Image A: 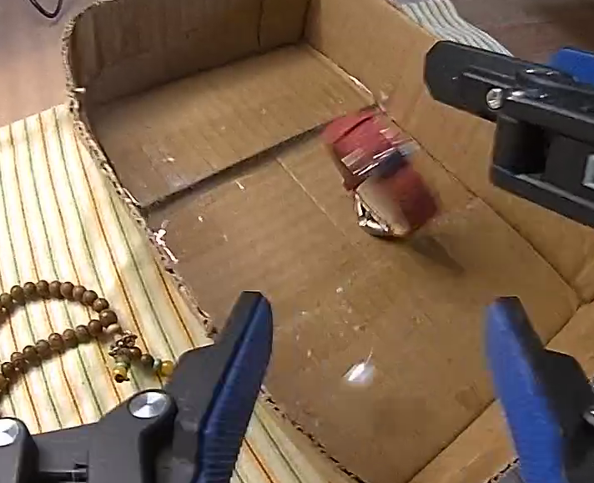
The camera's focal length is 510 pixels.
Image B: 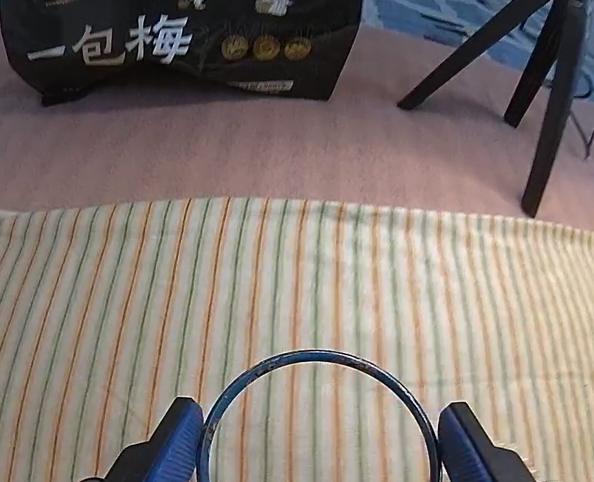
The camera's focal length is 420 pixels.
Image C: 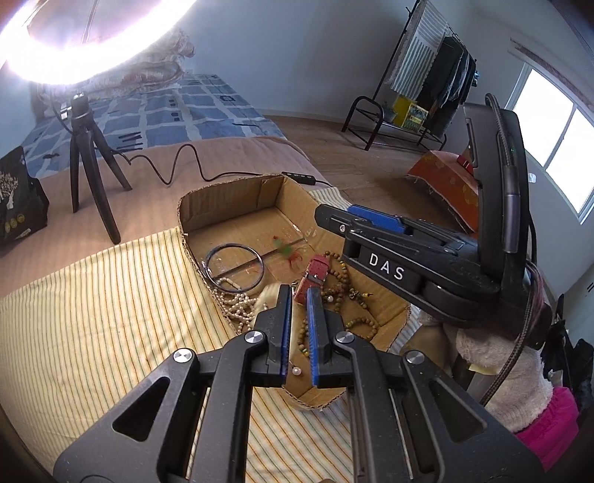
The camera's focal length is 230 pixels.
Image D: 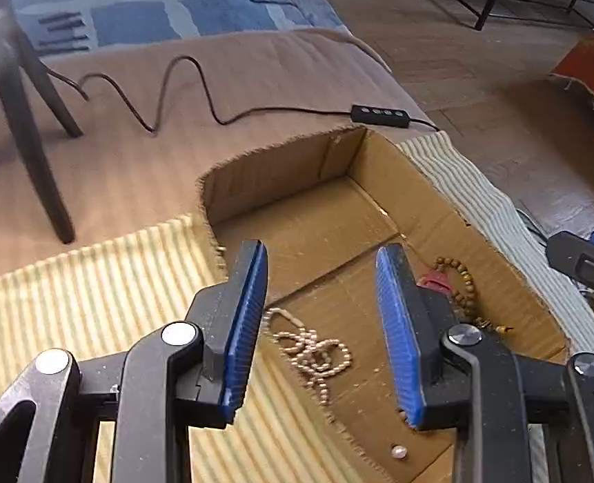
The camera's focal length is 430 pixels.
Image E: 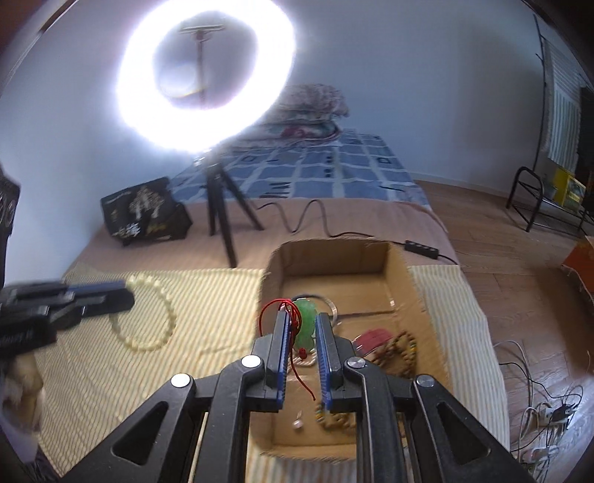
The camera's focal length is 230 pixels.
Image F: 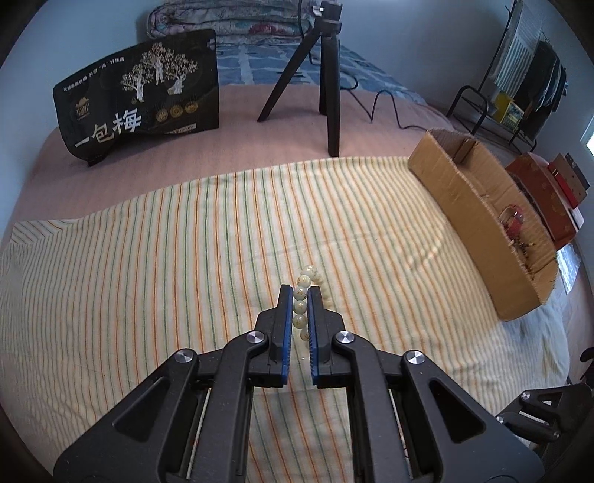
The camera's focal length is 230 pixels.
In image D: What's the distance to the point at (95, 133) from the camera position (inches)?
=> 14.4 inches.
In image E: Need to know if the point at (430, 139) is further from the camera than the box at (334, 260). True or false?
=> True.
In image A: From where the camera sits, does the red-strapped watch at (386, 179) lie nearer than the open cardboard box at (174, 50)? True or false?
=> True.
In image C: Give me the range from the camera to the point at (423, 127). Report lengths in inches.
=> 77.1 inches.
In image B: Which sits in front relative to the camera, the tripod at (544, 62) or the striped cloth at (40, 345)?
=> The striped cloth.
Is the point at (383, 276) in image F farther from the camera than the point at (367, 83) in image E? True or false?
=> False.
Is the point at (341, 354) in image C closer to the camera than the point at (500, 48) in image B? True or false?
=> True.
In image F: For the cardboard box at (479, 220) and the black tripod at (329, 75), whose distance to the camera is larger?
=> The black tripod.
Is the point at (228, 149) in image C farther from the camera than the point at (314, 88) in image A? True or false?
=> True.
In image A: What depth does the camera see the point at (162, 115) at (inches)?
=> 10.5 inches.
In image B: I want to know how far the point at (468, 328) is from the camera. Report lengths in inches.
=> 7.6 inches.
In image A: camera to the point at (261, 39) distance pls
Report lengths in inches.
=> 12.0 inches.
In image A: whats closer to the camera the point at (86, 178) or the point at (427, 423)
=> The point at (427, 423).
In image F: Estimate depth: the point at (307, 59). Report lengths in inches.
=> 24.2 inches.
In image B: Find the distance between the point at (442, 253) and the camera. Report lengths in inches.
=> 8.6 inches.
